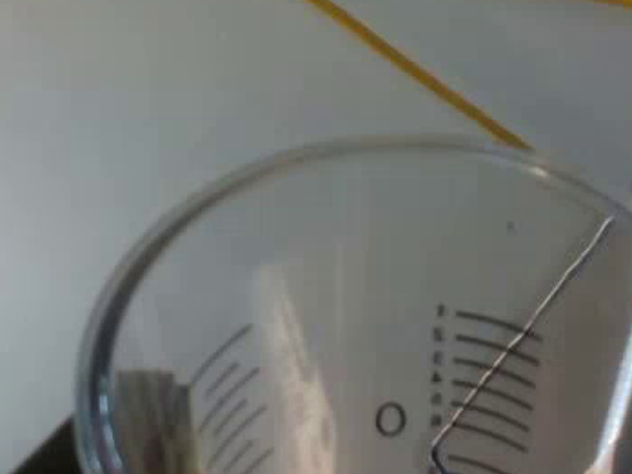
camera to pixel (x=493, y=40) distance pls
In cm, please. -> It's roughly 93.4 cm from the lens.
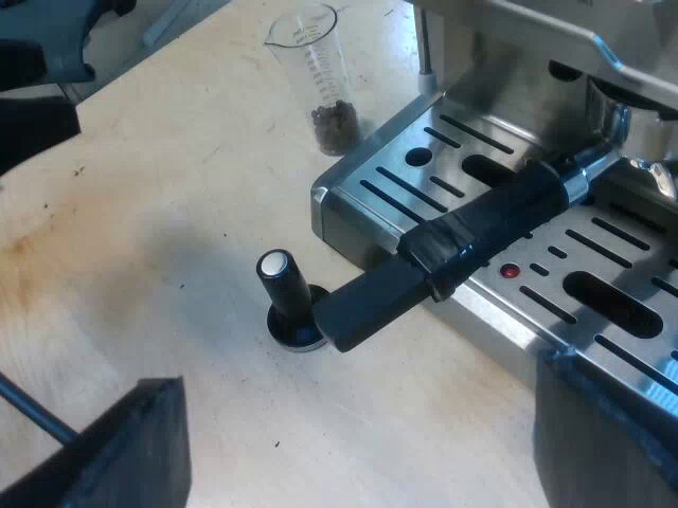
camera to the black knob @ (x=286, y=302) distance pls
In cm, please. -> It's roughly 41.8 cm from the lens.
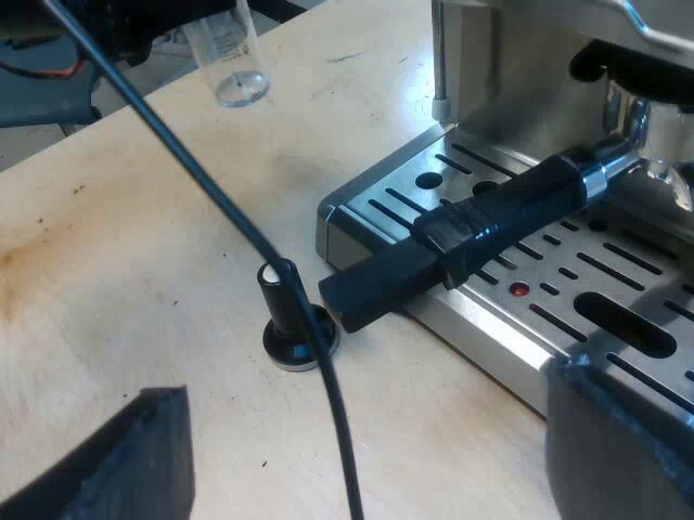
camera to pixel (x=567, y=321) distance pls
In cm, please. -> It's roughly 35.6 cm from the lens.
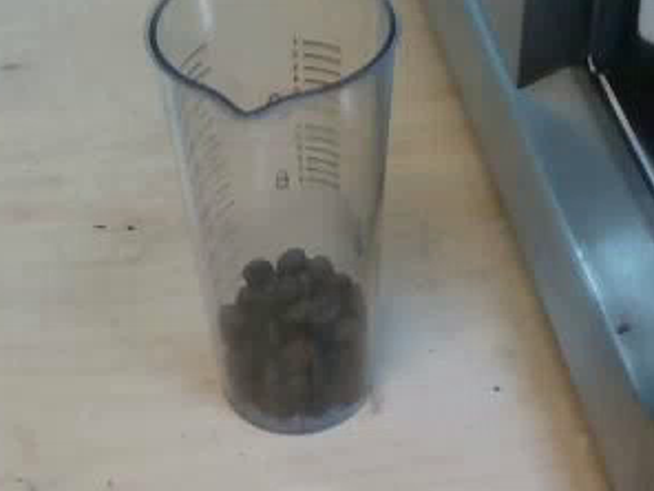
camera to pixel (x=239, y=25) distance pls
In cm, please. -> It's roughly 29.8 cm from the lens.
